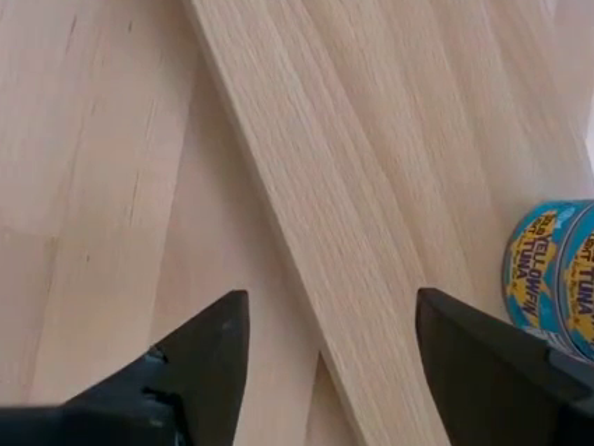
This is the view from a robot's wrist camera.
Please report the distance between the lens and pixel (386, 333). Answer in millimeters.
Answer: 223 millimeters from the camera.
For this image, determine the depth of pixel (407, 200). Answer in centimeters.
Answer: The camera is 22.7 centimeters from pixel (407, 200).
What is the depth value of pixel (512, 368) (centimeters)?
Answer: It's 6.8 centimeters away.
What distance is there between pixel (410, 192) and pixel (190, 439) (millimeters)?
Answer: The distance is about 187 millimeters.
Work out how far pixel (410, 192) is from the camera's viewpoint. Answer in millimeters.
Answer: I'd estimate 228 millimeters.
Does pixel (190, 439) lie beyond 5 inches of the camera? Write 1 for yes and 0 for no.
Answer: 0
